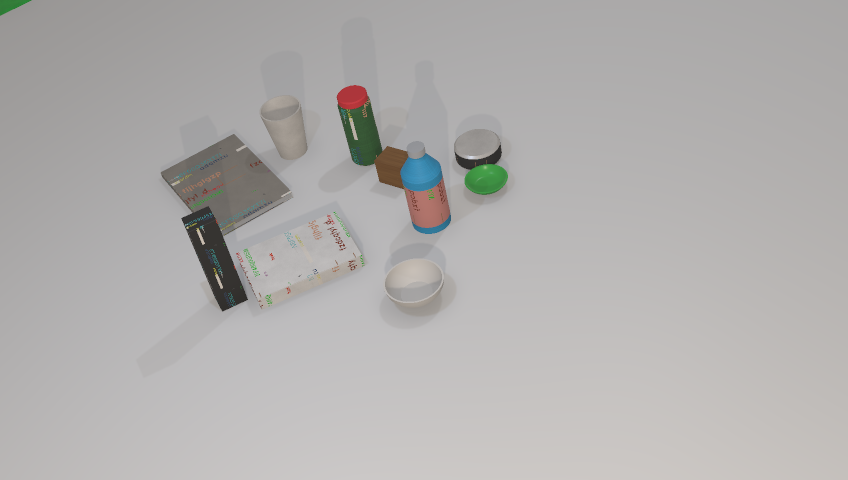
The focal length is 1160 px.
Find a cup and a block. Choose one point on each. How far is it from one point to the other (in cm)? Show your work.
Cup: at (285, 125), depth ≈ 215.3 cm
Block: at (391, 166), depth ≈ 207.9 cm
Offset across the image ≈ 21.4 cm
Depth offset = 215.3 - 207.9 = 7.4 cm
Total distance = √(offset across the image² + depth offset²) = √(21.4² + 7.4²) = 22.6 cm
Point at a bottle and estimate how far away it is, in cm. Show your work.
Location: (425, 190)
Opposite edges: (405, 191), (443, 183)
Apparent span = √((443 - 405)² + (191 - 183)²) = 39 px
Real span ≈ 6.5 cm
Distance from the camera = focal length × real span / apparent span = 1160 × 6.5 / 39 = 193.3 cm
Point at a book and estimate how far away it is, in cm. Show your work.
Location: (227, 183)
Opposite edges: (187, 206), (263, 164)
Apparent span = √((263 - 187)² + (206 - 164)²) = 87 px
Real span ≈ 16.4 cm
Distance from the camera = focal length × real span / apparent span = 1160 × 16.4 / 87 = 218.7 cm
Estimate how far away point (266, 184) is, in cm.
216.0
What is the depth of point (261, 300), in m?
1.932
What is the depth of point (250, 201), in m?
2.132
